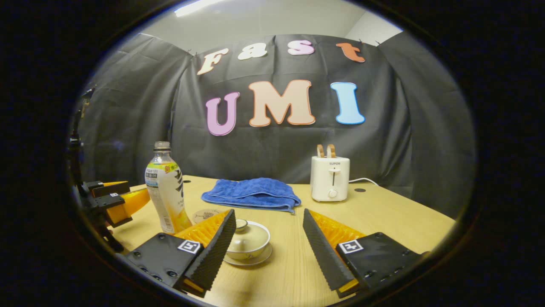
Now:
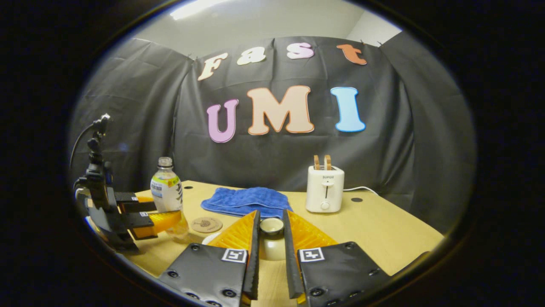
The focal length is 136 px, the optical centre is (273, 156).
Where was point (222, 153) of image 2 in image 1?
[222, 146]
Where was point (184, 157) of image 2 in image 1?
[181, 150]
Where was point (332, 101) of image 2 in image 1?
[332, 95]
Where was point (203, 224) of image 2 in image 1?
[206, 216]
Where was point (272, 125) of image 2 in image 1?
[273, 117]
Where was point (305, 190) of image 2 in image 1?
[308, 180]
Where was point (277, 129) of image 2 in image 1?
[279, 121]
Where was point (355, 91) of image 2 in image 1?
[354, 86]
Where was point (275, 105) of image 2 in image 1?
[276, 98]
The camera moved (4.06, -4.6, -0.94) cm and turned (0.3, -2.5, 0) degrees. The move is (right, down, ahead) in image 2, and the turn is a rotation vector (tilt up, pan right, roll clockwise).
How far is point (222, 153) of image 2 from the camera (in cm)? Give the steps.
Match in image 1: (222, 146)
Lens distortion: small
Corrected for the turn = (222, 146) rotated by (-0.3, 2.5, 0) degrees = (229, 147)
Disparity in x = 229 - 222 = 7 px, too small to triangulate
Estimated depth ~ 85.4 cm
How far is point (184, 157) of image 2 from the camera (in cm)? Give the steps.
Match in image 1: (181, 150)
Lens distortion: too large to triangulate
Estimated depth ~ 91.5 cm
